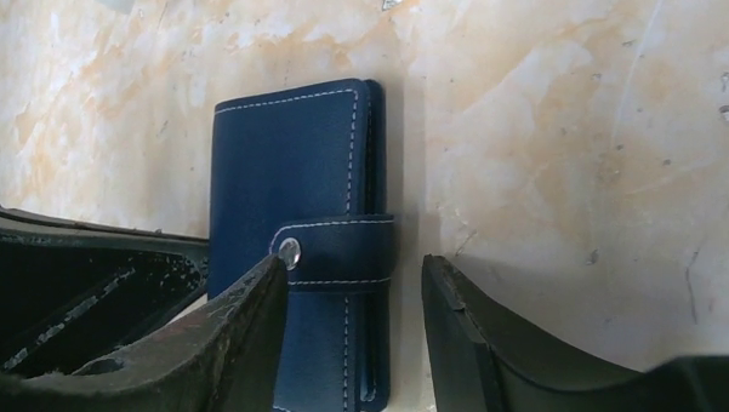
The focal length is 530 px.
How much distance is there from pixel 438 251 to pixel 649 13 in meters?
0.081

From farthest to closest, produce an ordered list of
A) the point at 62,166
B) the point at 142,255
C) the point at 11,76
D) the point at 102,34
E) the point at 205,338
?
the point at 11,76, the point at 62,166, the point at 102,34, the point at 142,255, the point at 205,338

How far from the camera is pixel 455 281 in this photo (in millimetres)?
120

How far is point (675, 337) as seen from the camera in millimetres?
115

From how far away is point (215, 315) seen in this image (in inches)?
3.90

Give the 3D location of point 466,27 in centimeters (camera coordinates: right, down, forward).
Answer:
(3.0, -5.2, 15.0)

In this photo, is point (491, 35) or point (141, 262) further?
point (141, 262)

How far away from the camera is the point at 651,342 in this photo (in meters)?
0.118

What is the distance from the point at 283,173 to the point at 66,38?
252mm

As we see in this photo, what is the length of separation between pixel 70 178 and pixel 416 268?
10.02 inches

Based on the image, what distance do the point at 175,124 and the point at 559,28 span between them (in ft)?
0.591

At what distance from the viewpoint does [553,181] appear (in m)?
0.133

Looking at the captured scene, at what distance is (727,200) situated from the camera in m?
0.109

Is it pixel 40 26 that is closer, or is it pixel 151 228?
pixel 151 228

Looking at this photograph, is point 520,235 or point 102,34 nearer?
point 520,235

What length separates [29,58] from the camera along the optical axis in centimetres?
37.6

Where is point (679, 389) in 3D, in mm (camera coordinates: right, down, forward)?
(22, 13, 37)

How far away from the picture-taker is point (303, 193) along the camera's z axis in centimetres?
16.7

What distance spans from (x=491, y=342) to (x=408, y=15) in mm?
114

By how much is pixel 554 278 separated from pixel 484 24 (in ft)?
0.238

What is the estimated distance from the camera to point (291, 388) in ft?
0.535

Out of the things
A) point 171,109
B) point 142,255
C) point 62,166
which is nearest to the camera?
point 142,255

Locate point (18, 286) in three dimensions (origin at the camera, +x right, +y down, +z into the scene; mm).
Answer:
(-109, 26, 167)
